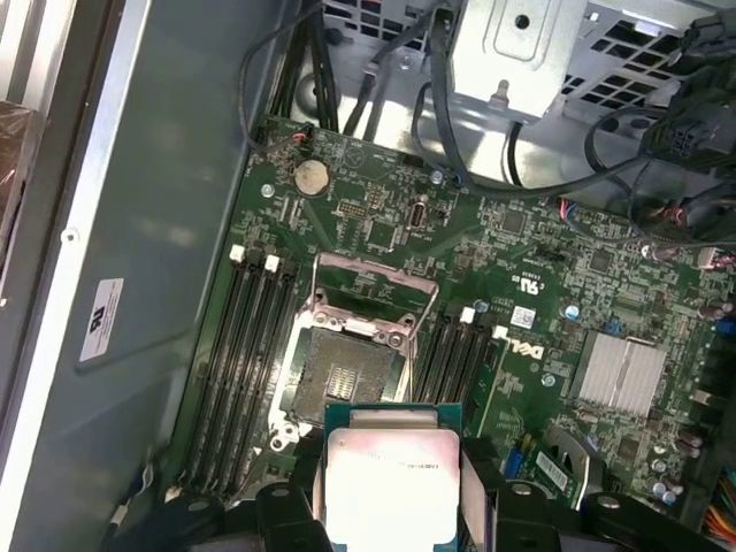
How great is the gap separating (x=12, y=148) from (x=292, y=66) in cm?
18.8

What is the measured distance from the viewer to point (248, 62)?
23.0 centimetres

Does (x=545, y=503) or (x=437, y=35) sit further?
(x=437, y=35)

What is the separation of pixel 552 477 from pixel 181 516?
0.652 feet

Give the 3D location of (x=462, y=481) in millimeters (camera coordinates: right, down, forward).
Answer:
(30, 62, 141)

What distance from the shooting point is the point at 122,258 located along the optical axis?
16.7cm

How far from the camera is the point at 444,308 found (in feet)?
0.910

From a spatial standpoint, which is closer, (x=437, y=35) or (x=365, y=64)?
(x=437, y=35)

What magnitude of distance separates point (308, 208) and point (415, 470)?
6.94 inches

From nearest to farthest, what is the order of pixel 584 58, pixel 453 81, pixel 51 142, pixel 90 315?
pixel 51 142 < pixel 90 315 < pixel 453 81 < pixel 584 58

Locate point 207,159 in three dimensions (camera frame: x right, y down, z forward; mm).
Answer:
(-77, -59, 217)

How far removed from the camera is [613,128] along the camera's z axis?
289mm

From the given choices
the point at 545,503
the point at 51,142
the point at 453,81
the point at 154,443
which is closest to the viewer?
the point at 545,503

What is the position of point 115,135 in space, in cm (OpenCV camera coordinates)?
(-7.0, -4.1, 12.6)

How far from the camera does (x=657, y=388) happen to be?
0.923 feet

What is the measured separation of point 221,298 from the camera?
0.277 metres

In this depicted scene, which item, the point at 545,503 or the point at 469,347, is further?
the point at 469,347

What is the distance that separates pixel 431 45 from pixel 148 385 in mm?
214

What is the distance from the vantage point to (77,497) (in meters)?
0.187

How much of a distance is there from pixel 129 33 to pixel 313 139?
6.03 inches

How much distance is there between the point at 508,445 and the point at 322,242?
171 millimetres

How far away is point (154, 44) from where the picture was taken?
0.136 meters

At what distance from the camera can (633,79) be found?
0.242 metres
